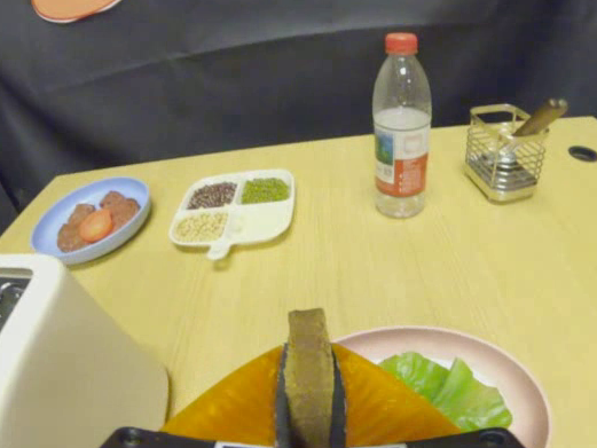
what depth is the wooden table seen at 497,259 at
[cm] Close to 35.2cm.
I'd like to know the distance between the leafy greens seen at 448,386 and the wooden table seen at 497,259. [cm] Straight line: 19.1cm.
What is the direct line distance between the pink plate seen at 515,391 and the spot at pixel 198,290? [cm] About 31.3cm.
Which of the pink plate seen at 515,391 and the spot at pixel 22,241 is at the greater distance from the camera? The spot at pixel 22,241 is further away.
